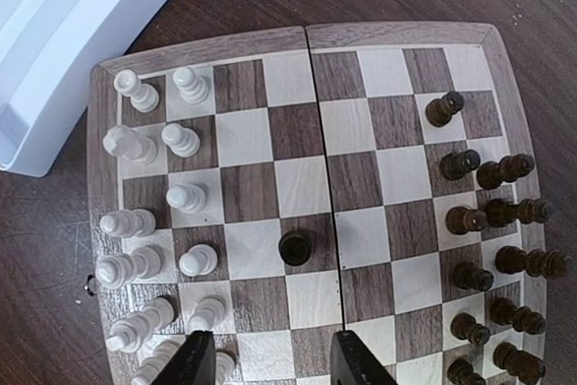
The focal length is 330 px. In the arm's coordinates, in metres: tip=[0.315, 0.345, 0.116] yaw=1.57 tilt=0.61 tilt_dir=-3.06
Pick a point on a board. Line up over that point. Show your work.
Board: pixel (319, 145)
Going straight down, the gripper lands at: (280, 301)
Offset right in the picture ≈ 0.023 m
Offset up in the picture ≈ 0.082 m
Picture right, in the arm's axes = (cos(yaw), sin(yaw)) = (cos(1.57), sin(1.57)) = (0.001, 1.000)
Picture up, in the arm's axes = (-sin(yaw), cos(yaw)) = (-1.000, 0.001)
Move = offset right · picture right + offset up · picture up = 0.023 · (0.001, 1.000) + 0.082 · (-1.000, 0.001) = (-0.082, 0.023) m
Target = tip + move = (0.315, 0.345) + (-0.082, 0.023) = (0.233, 0.368) m
Distance to move = √((-0.082)² + 0.023²) = 0.085 m
Lined up before moving (within 0.02 m)? 0.085 ≥ 0.02, so no
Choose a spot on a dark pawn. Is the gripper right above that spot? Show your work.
Dark pawn: pixel (440, 110)
Going straight down, the gripper lands at: (280, 301)
Offset right in the picture ≈ 0.090 m
Offset up in the picture ≈ 0.096 m
Picture right, in the arm's axes = (cos(yaw), sin(yaw)) = (cos(1.57), sin(1.57)) = (0.001, 1.000)
Picture up, in the arm's axes = (-sin(yaw), cos(yaw)) = (-1.000, 0.001)
Move = offset right · picture right + offset up · picture up = 0.090 · (0.001, 1.000) + 0.096 · (-1.000, 0.001) = (-0.096, 0.090) m
Target = tip + move = (0.315, 0.345) + (-0.096, 0.090) = (0.219, 0.435) m
Distance to move = √((-0.096)² + 0.090²) = 0.132 m
Lined up (within 0.02 m)? 0.132 ≥ 0.02, so no
